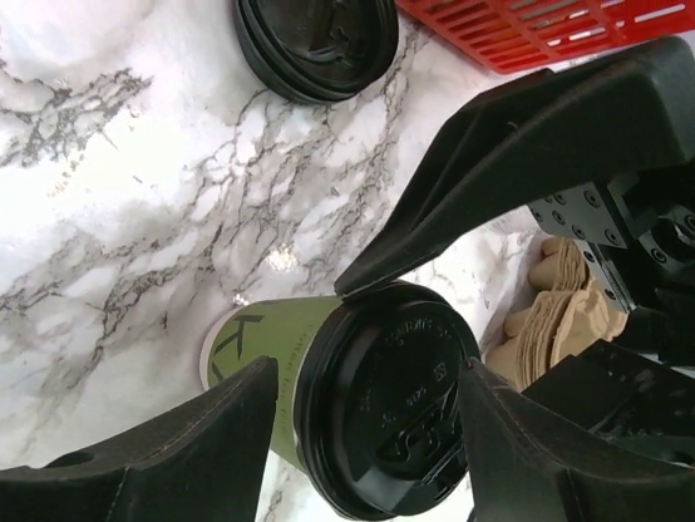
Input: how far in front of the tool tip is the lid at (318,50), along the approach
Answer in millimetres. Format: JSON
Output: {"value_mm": 201}
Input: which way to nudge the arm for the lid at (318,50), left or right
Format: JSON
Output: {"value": "left"}
